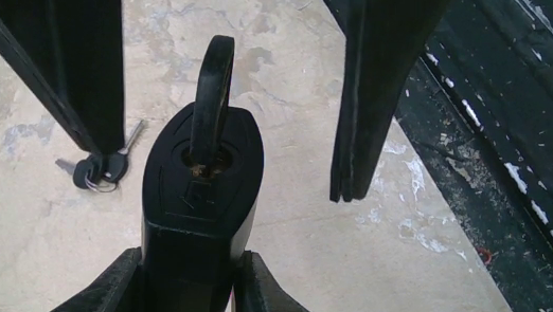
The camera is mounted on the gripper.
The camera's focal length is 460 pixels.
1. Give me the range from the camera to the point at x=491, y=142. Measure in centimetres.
27.5 centimetres or so.
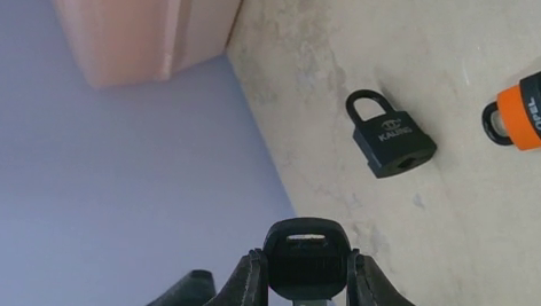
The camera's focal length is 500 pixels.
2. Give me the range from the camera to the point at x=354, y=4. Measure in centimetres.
45.5 centimetres or so.
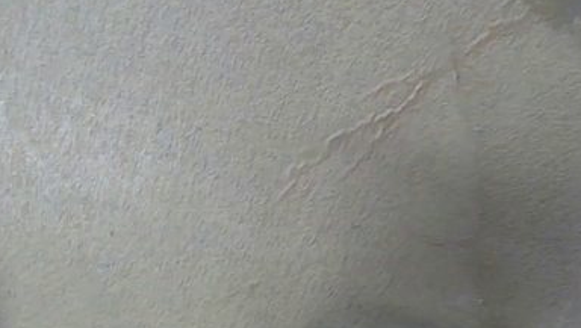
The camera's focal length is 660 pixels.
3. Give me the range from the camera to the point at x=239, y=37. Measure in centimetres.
13.5 centimetres or so.
